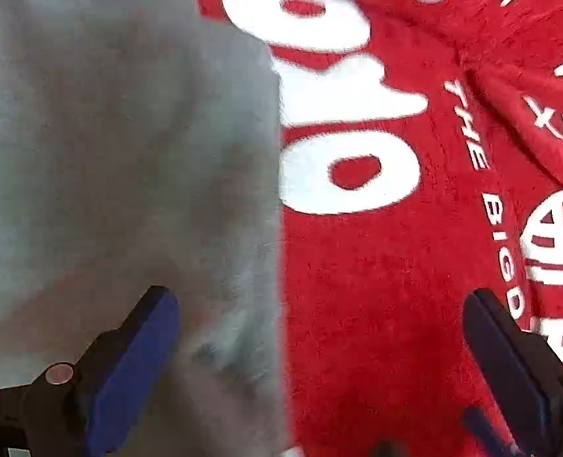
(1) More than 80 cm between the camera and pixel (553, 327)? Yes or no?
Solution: No
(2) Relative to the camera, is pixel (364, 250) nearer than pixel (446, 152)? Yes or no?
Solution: Yes
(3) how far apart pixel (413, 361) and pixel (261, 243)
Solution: 13.5 cm
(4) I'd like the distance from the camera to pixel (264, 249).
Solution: 22.1 cm
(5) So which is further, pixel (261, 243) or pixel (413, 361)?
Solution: Pixel (413, 361)
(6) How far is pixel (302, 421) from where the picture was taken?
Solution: 22.0 cm
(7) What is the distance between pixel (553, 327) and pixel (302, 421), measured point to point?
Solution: 30.8 cm
